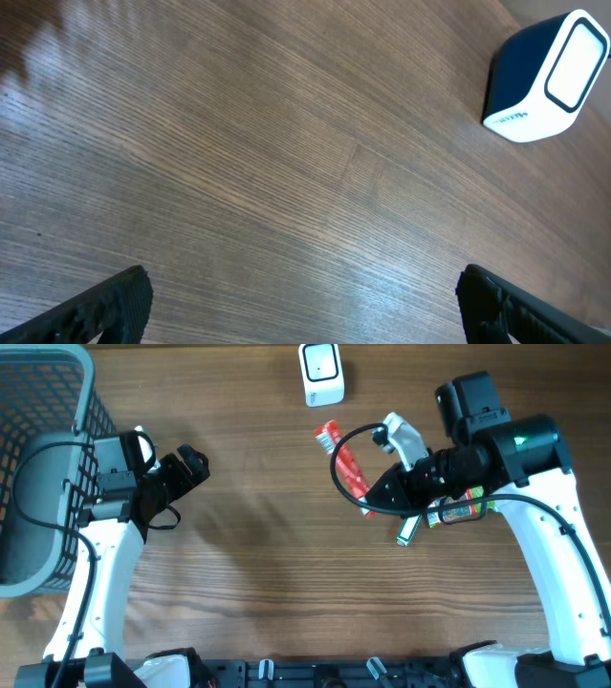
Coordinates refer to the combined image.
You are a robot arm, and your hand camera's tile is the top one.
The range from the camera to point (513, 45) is 353 mm.
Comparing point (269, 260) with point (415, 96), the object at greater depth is point (415, 96).
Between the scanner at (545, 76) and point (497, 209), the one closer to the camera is the scanner at (545, 76).
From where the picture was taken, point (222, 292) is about 226 mm away.
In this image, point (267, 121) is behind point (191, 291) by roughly 33 mm.
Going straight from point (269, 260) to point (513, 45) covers 360 mm.
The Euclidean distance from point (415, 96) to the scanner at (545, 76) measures 132 mm.
